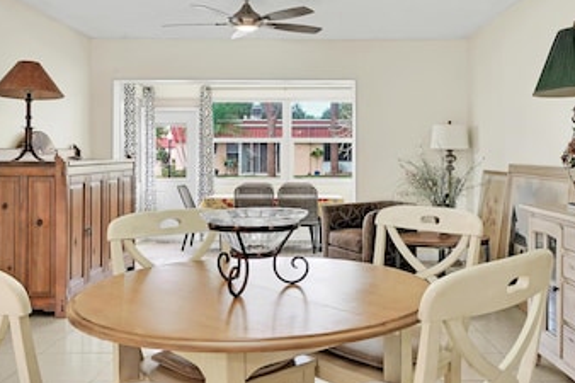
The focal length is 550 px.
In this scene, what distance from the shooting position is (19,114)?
468 cm

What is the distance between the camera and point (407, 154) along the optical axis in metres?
5.99

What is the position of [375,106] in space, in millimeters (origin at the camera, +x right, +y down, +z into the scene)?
(984, -955, 5978)

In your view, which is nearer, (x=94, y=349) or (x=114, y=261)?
(x=114, y=261)

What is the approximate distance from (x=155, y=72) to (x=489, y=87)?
352cm

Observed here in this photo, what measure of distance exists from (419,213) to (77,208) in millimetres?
2985

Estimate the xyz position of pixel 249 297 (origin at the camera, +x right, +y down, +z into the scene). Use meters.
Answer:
(-0.11, 0.32, 1.70)

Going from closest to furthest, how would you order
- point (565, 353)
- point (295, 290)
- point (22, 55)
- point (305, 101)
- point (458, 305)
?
point (458, 305) → point (295, 290) → point (565, 353) → point (22, 55) → point (305, 101)

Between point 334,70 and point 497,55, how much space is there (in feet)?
5.79

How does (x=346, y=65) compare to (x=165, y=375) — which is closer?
(x=165, y=375)

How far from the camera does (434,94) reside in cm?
592

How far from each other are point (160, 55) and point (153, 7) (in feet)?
4.24

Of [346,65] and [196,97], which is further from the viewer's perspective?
[196,97]

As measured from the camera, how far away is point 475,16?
4871mm

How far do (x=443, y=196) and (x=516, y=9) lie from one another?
2039mm

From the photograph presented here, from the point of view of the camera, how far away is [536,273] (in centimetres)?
125

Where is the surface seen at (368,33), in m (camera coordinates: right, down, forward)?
(0.85, -1.66, 5.58)

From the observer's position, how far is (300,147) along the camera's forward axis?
8527 mm

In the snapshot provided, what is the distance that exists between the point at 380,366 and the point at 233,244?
67cm

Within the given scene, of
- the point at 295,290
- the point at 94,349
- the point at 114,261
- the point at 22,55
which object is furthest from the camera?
the point at 22,55

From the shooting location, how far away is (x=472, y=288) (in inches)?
43.1

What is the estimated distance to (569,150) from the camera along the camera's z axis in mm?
2814

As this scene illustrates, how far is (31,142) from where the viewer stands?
442cm
